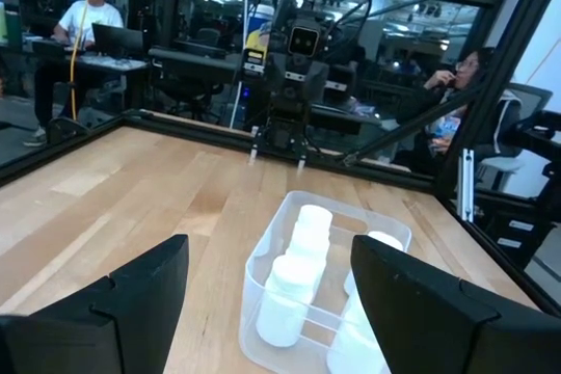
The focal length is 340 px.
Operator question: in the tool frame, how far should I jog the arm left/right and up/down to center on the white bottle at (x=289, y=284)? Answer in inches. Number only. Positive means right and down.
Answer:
[1.4, 4.2]
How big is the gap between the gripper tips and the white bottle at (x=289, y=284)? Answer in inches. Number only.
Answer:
6.8
